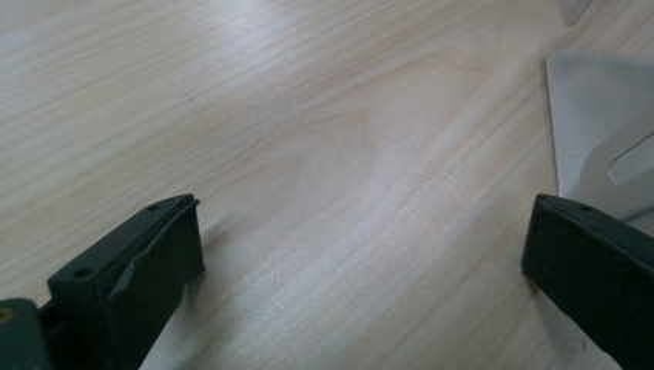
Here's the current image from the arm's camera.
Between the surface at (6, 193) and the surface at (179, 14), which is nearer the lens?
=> The surface at (6, 193)
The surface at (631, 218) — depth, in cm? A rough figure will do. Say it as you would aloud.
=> Eight centimetres
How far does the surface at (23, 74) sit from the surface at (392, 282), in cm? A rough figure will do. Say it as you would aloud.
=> Sixteen centimetres
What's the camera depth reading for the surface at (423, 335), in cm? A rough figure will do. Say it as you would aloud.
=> Nine centimetres
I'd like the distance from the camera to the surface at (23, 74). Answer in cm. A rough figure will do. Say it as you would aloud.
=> Thirteen centimetres
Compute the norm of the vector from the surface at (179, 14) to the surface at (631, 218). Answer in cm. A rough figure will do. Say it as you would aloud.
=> Eighteen centimetres
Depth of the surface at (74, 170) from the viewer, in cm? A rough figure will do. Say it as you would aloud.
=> Twelve centimetres
